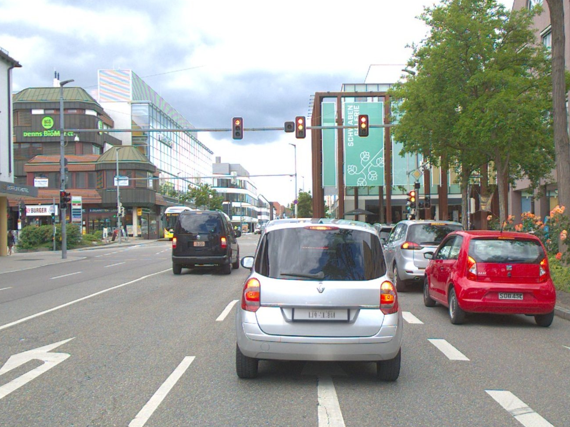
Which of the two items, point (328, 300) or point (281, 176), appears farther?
point (281, 176)

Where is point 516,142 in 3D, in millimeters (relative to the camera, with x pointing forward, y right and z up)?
(25131, 8287, 2434)

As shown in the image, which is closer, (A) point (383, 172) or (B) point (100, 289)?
(B) point (100, 289)

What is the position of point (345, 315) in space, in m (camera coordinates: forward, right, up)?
(6.71, 0.57, -0.92)

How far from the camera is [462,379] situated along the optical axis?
6864mm

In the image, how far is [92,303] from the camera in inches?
533

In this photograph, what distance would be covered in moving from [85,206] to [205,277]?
57154 millimetres

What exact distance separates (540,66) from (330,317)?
2063 cm

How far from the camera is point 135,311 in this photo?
12222mm

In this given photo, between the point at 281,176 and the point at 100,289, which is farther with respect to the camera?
the point at 281,176

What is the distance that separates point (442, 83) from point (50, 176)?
2299 inches

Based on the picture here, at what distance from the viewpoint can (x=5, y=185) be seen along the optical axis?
37.4m

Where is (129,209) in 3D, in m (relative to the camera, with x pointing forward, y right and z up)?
(74.20, -16.06, 0.38)

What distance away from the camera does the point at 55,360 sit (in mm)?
7858

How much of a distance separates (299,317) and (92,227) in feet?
240

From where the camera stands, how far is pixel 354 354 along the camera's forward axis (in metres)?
6.62

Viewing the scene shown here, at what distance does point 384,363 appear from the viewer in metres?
7.11

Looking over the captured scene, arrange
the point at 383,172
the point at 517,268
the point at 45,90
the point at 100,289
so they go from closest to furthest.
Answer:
the point at 517,268 → the point at 100,289 → the point at 383,172 → the point at 45,90

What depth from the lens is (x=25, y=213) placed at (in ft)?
224

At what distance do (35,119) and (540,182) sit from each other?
62273mm

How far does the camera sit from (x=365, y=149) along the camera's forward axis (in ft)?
213

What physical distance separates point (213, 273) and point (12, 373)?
1441 cm

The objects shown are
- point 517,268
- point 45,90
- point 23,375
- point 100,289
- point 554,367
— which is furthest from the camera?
point 45,90
